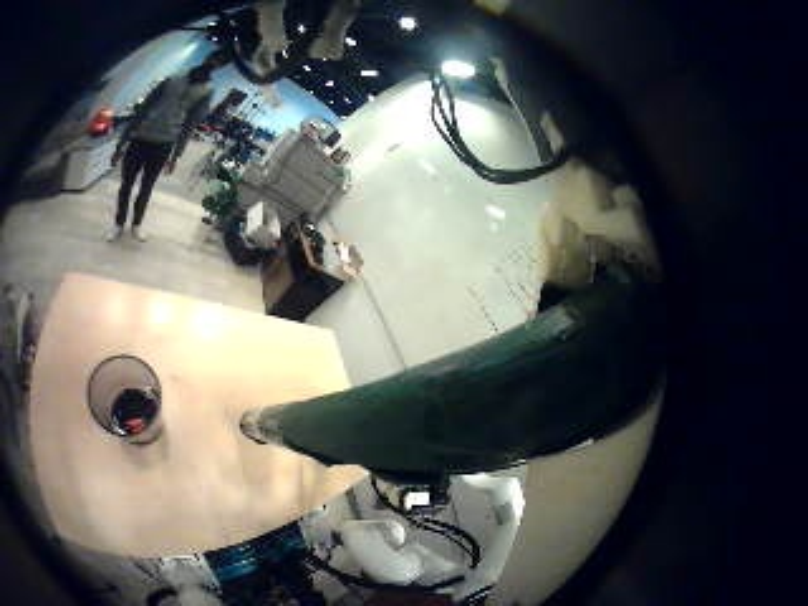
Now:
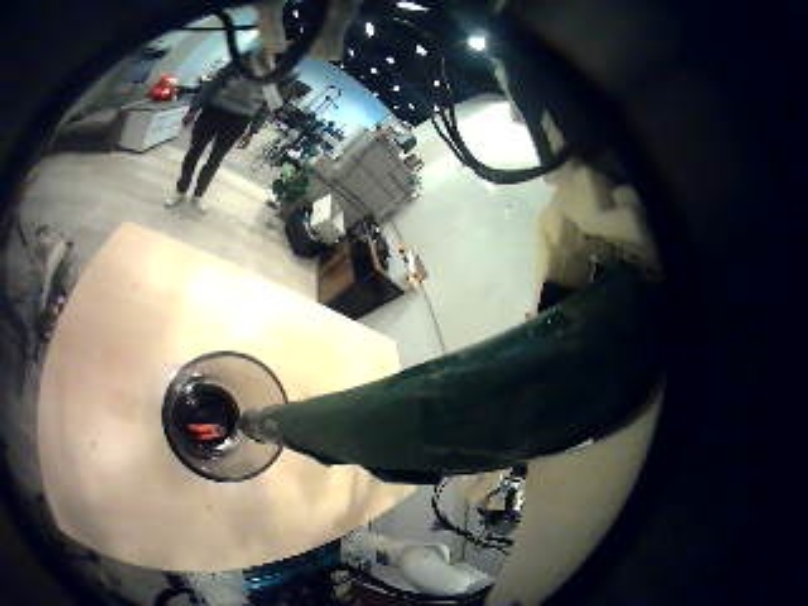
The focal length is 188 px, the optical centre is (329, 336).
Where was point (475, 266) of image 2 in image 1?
[407, 245]
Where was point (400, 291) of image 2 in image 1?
[339, 282]
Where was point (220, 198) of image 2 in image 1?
[158, 222]
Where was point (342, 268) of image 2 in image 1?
[282, 270]
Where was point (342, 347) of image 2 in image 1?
[266, 345]
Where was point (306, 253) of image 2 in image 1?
[248, 262]
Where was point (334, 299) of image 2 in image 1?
[278, 301]
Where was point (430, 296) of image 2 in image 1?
[369, 283]
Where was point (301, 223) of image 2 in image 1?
[237, 233]
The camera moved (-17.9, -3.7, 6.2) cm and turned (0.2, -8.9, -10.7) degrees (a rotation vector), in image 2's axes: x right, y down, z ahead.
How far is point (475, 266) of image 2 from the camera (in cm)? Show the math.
In image 1: (407, 245)
Lens distortion: too large to triangulate
Estimated depth: about 115.0 cm
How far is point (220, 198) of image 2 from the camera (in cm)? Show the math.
In image 1: (158, 222)
Lens distortion: too large to triangulate
Estimated depth: about 143.2 cm
